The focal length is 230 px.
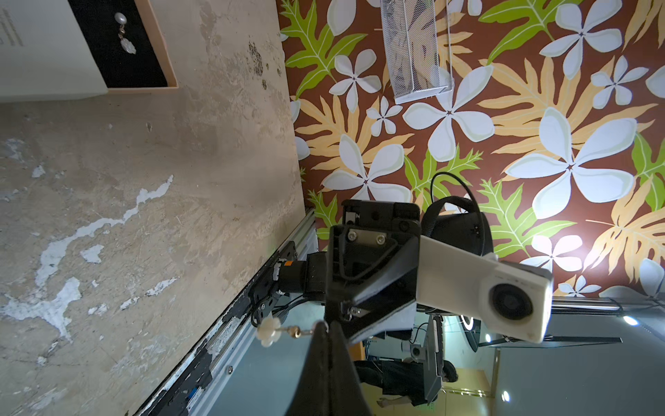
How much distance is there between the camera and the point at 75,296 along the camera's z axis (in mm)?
187

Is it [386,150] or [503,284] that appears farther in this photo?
[386,150]

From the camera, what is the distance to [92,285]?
0.20 metres

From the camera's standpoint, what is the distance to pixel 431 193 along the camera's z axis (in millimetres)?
628

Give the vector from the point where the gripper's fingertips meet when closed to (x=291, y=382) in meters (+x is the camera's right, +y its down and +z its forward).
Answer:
(-0.093, 0.348, 0.460)

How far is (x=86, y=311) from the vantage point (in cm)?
19.3

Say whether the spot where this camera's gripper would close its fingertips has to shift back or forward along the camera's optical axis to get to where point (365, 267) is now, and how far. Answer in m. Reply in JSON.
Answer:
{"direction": "forward", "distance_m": 0.068}

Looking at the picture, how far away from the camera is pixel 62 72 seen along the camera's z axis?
0.16 m

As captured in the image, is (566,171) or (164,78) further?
(566,171)

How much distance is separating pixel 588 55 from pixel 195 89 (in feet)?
2.67

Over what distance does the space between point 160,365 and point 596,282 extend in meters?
1.00

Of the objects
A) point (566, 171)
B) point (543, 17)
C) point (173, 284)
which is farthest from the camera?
point (566, 171)

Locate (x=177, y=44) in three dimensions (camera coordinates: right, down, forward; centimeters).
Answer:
(-19.1, -18.7, 29.0)

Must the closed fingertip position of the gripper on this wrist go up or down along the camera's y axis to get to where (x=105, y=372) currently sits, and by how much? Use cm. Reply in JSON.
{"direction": "down", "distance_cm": 8.8}

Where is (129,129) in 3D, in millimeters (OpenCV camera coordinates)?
(-200, -71, 232)

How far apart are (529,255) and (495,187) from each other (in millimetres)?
217

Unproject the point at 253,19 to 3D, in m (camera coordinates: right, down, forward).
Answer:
(-0.155, -0.348, 0.468)

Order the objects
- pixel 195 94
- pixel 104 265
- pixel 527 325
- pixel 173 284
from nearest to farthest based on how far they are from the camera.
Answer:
1. pixel 527 325
2. pixel 104 265
3. pixel 173 284
4. pixel 195 94

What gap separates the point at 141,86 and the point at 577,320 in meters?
1.04

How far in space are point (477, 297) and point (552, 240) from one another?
0.71 m

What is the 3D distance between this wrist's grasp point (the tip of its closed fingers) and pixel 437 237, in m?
0.18

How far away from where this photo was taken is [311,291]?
17.79 inches

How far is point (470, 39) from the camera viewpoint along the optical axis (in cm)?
56.5

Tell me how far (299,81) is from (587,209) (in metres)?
0.84

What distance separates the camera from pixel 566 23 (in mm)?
520

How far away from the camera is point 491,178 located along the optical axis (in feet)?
2.07

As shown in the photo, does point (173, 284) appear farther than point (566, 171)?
No
